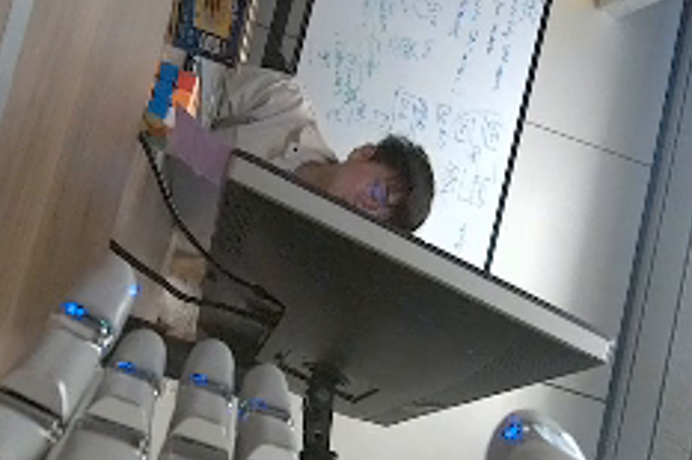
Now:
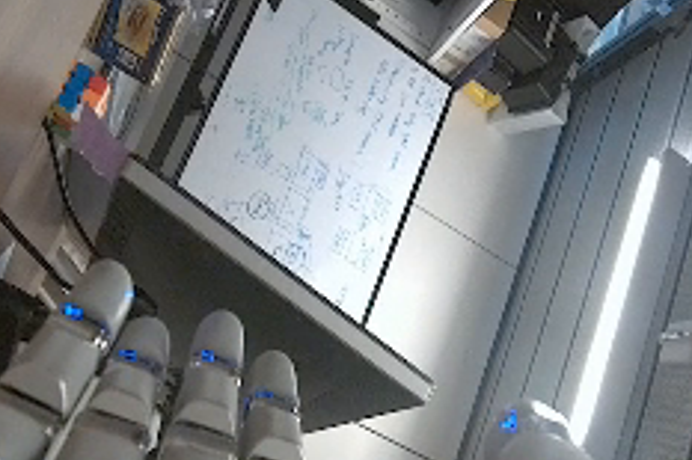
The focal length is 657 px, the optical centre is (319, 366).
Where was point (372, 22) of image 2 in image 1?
out of view
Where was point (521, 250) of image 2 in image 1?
[654, 146]
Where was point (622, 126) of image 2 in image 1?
out of view
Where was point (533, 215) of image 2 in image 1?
[663, 102]
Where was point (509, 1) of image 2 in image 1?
out of view
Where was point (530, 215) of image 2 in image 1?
[660, 103]
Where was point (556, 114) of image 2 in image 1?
out of view
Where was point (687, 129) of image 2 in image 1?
out of view
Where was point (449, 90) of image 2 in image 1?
out of view
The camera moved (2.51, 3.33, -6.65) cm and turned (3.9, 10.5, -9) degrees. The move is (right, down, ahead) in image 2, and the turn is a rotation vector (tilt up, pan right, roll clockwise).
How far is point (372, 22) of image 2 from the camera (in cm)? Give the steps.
Same point in image 1: out of view, so can't triangulate
Estimated depth: about 233.1 cm
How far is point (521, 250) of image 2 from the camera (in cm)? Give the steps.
Same point in image 1: (654, 146)
Lens distortion: small, but non-square pixels can throw off triangulation
Estimated depth: about 291.4 cm
